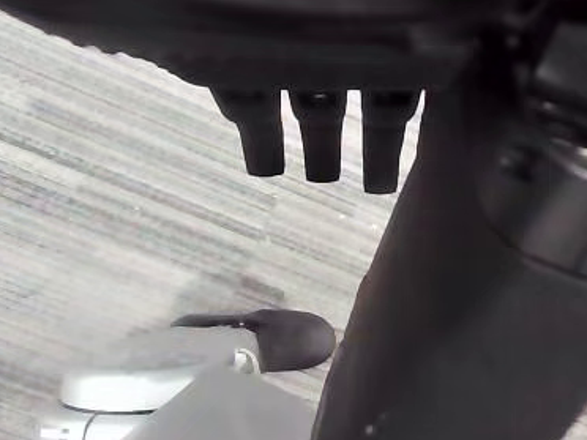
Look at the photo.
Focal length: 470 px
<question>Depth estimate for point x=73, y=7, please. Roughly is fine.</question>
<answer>6 cm</answer>
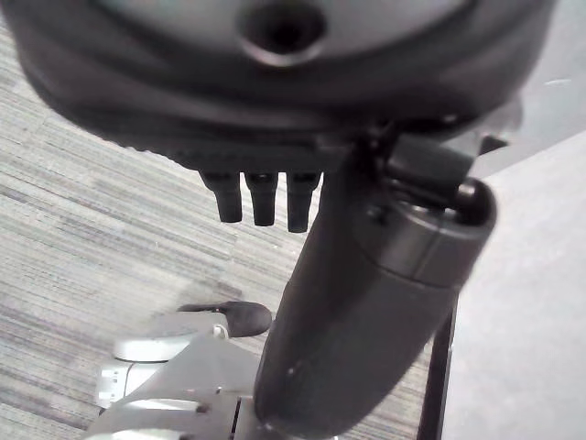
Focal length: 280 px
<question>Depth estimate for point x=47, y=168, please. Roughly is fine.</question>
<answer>56 cm</answer>
